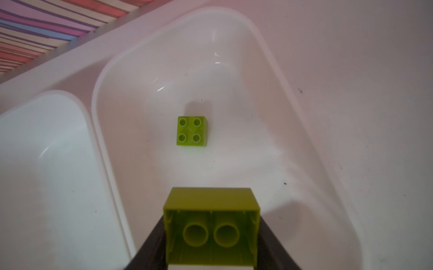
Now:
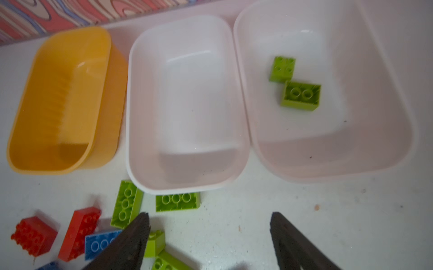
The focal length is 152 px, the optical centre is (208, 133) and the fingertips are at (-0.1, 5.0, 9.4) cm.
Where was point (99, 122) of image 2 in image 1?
out of view
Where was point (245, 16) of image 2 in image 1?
[109, 76]
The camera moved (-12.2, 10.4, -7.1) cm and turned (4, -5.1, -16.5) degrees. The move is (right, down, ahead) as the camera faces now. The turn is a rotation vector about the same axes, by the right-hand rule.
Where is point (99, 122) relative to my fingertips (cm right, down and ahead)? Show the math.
Match in image 1: out of view, so can't triangulate
Estimated depth ≈ 23.2 cm
Right of the camera = (x - centre x) · depth / focal length = (99 - 208) · 23.2 / 152 = -16.6 cm
Down from the camera = (y - centre y) · depth / focal length = (122 - 133) · 23.2 / 152 = -1.7 cm
Offset = (right, down, depth) - fingertips = (-16.6, -1.7, 23.2) - (-0.1, 5.0, 9.4) = (-16.5, -6.7, 13.8) cm
Between the fingers? no
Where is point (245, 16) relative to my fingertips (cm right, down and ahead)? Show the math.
Match in image 1: (109, 76)
Lens distortion: small
Corrected for the turn = (109, 76) rotated by (-4, 5.1, 16.5) degrees = (146, 68)
Shift in x = 146 - 245 = -99 px
Pixels from centre = 146 - 208 = -62 px
Depth = (focal length · move right - pixels from centre · move ahead) / shift = (152 · (-12.2) - (-62) · (-7.1)) / (-99) = (-1854.4 - 440.2) / (-99) = -2294.6 / (-99) = 23.2 cm
Right of the camera ≈ 5.8 cm
Down from the camera ≈ -17.0 cm
Offset = (right, down, depth) - fingertips = (5.8, -17.0, 23.2) - (-0.1, 5.0, 9.4) = (5.9, -22.0, 13.8) cm
Between the fingers? no
